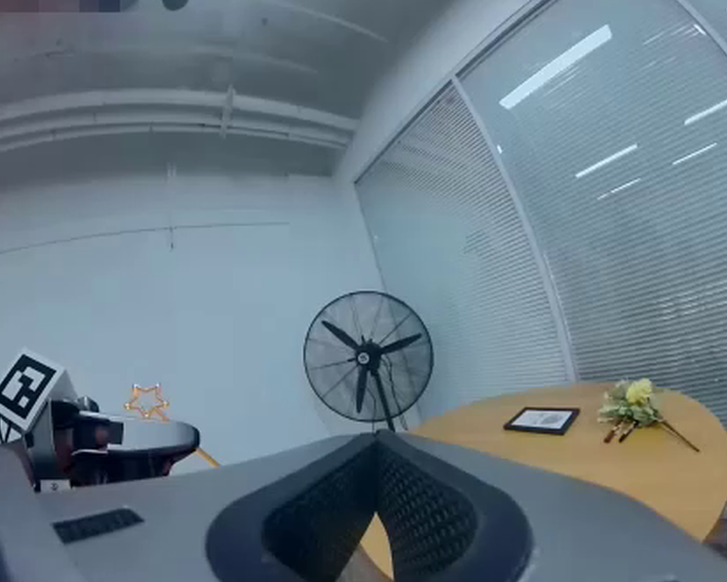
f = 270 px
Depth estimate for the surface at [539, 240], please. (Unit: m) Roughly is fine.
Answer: around 1.0 m
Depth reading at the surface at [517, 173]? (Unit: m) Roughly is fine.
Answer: around 1.0 m
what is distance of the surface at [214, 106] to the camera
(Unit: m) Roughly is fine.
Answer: around 1.4 m
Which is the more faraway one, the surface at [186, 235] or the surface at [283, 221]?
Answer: the surface at [283, 221]
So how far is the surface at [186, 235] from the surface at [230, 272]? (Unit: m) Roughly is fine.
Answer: around 0.4 m
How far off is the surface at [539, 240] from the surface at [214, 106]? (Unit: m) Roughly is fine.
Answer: around 1.9 m
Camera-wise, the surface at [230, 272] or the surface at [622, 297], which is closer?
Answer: the surface at [622, 297]
